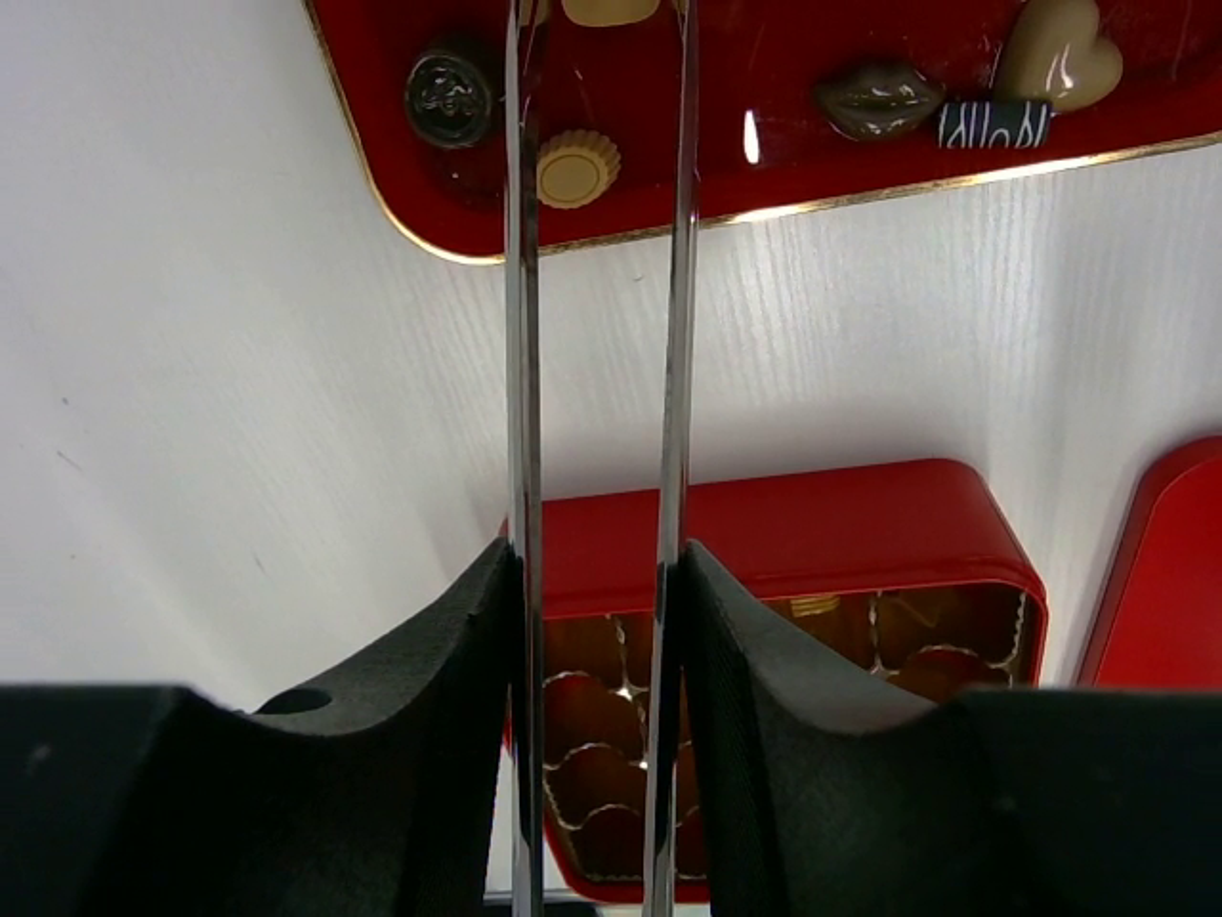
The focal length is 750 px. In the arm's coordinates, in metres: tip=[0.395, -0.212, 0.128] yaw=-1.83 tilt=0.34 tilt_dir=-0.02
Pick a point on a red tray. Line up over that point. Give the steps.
Red tray: at (766, 48)
Where the gripper would land: (627, 339)
Offset right in the image ≈ 0.035 m
Offset up in the image ≈ 0.085 m
Image right, in the arm's axes = (cos(yaw), sin(yaw)) = (cos(-1.83), sin(-1.83)) = (-0.256, -0.967)
Image up, in the arm's axes = (-sin(yaw), cos(yaw)) = (0.967, -0.256)
Move = offset right × image right + offset up × image up = 0.035 × (-0.256, -0.967) + 0.085 × (0.967, -0.256) = (0.073, -0.056) m
New position = tip + move = (0.395, -0.212) + (0.073, -0.056) = (0.468, -0.268) m
Length of the move = √(0.073² + (-0.056)²) = 0.092 m
Lined up already (within 0.02 m)? 0.092 ≥ 0.02, so no
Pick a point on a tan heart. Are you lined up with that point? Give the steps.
Tan heart: at (1058, 62)
Where the gripper would land: (627, 339)
Offset right in the image ≈ 0.104 m
Offset up in the image ≈ 0.083 m
Image right, in the arm's axes = (cos(yaw), sin(yaw)) = (cos(-1.83), sin(-1.83)) = (-0.256, -0.967)
Image up, in the arm's axes = (-sin(yaw), cos(yaw)) = (0.967, -0.256)
Move = offset right × image right + offset up × image up = 0.104 × (-0.256, -0.967) + 0.083 × (0.967, -0.256) = (0.054, -0.122) m
New position = tip + move = (0.395, -0.212) + (0.054, -0.122) = (0.449, -0.334) m
Length of the move = √(0.054² + (-0.122)²) = 0.133 m
Lined up (within 0.02 m)? 0.133 ≥ 0.02, so no
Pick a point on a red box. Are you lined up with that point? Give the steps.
Red box: at (905, 549)
Where the gripper would land: (627, 339)
Offset right in the image ≈ 0.087 m
Offset up in the image ≈ -0.045 m
Image right, in the arm's axes = (cos(yaw), sin(yaw)) = (cos(-1.83), sin(-1.83)) = (-0.256, -0.967)
Image up, in the arm's axes = (-sin(yaw), cos(yaw)) = (0.967, -0.256)
Move = offset right × image right + offset up × image up = 0.087 × (-0.256, -0.967) + (-0.045) × (0.967, -0.256) = (-0.066, -0.073) m
New position = tip + move = (0.395, -0.212) + (-0.066, -0.073) = (0.329, -0.285) m
Length of the move = √((-0.066)² + (-0.073)²) = 0.098 m
Lined up (within 0.02 m)? 0.098 ≥ 0.02, so no
